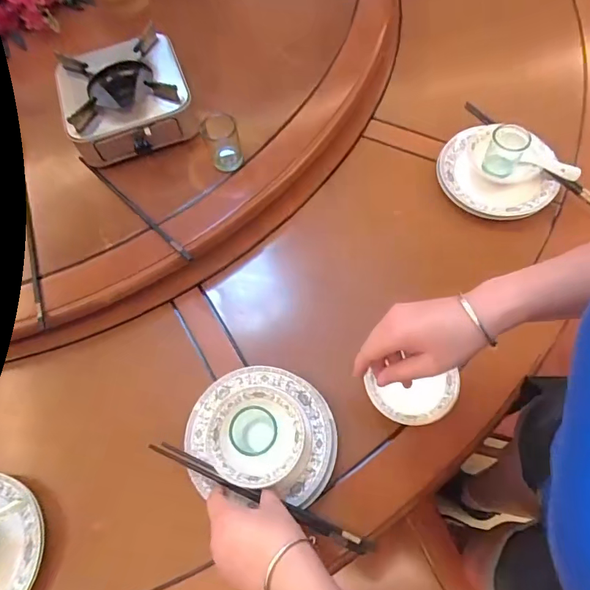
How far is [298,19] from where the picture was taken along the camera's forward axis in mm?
1144

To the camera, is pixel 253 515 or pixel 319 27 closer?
pixel 253 515

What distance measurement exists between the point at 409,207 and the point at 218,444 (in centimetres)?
44.8

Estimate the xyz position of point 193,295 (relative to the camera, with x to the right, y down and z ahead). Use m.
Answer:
(-0.146, 0.000, 0.642)

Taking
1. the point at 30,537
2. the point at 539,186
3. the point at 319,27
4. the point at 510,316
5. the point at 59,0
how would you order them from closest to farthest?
the point at 510,316, the point at 30,537, the point at 539,186, the point at 59,0, the point at 319,27

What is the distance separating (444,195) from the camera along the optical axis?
0.683 meters

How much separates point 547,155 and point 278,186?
37.0 cm

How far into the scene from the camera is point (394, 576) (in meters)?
0.850

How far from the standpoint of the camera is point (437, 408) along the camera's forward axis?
52.4cm

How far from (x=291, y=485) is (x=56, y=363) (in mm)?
348

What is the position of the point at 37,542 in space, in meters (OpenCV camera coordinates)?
(-0.284, 0.273, 0.490)

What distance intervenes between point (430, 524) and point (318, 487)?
383 mm

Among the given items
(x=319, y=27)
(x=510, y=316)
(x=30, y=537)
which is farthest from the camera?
(x=319, y=27)

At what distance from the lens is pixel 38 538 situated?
491 mm

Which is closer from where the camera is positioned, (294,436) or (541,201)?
(294,436)

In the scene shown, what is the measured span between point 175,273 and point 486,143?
49.2cm

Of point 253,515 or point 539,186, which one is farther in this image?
point 539,186

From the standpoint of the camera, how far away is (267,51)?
4.095ft

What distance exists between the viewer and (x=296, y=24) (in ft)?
3.810

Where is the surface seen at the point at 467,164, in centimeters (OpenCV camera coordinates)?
(26.2, -19.7, 67.3)

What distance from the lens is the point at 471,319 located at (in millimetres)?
397

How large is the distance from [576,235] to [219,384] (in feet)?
1.840

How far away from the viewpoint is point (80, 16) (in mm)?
766
